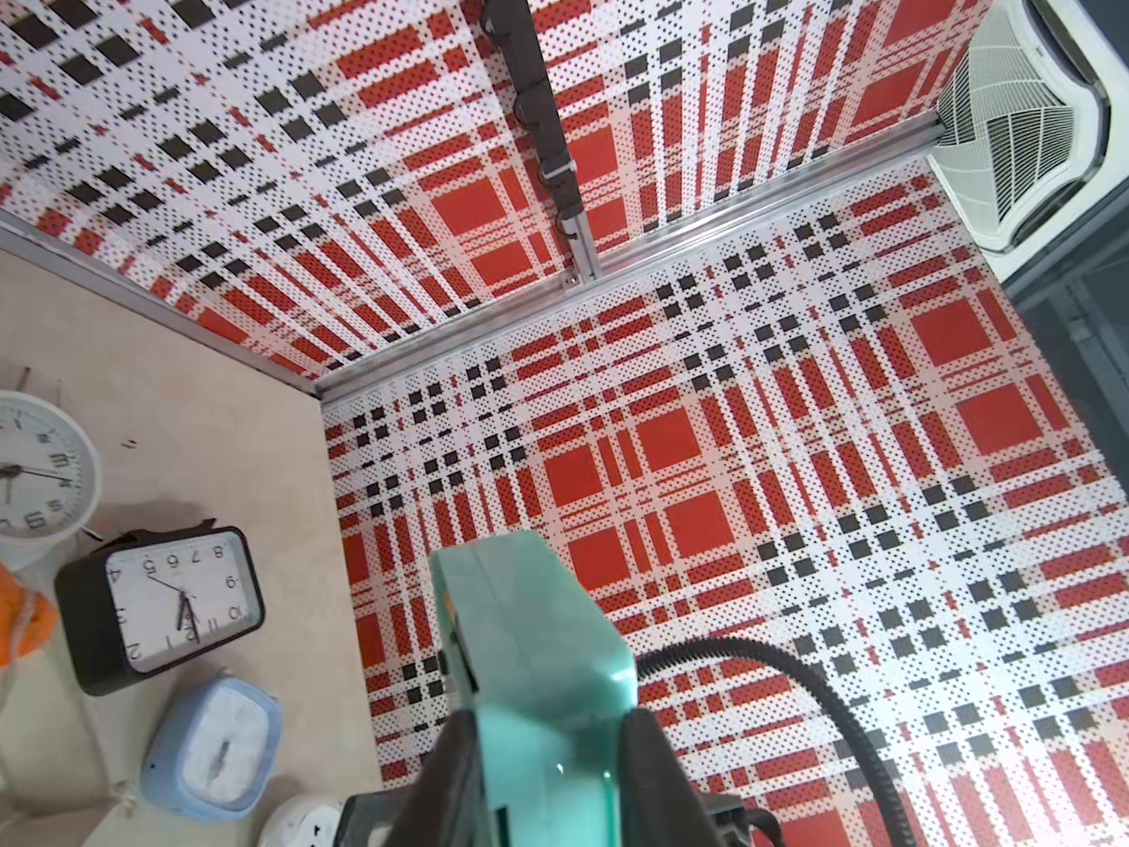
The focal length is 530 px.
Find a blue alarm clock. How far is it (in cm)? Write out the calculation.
Location: (214, 747)
Opposite edges: (159, 726), (269, 772)
Span in pixels = √((269 − 159)² + (772 − 726)²) = 119 px
Actual span ≈ 9.8 cm
Distance = focal length × actual span / span in pixels = 530 × 9.8 / 119 = 43.6 cm
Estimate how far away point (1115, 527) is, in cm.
58.3
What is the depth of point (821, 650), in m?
0.63
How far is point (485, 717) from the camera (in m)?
0.08
